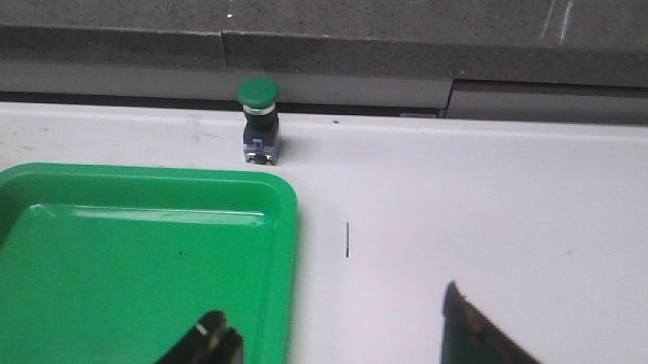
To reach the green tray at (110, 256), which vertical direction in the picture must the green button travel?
down
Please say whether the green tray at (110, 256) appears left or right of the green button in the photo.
left
